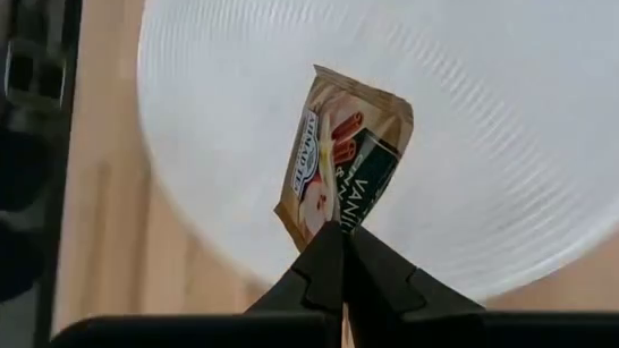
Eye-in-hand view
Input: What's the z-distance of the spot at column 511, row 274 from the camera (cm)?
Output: 18.8 cm
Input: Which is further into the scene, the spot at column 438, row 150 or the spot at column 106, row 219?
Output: the spot at column 106, row 219
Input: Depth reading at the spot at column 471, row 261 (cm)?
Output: 19.5 cm
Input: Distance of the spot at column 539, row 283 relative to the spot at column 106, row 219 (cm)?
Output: 29.5 cm
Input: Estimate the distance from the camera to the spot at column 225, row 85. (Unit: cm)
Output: 26.2 cm
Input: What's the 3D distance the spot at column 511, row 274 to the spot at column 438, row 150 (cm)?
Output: 7.5 cm
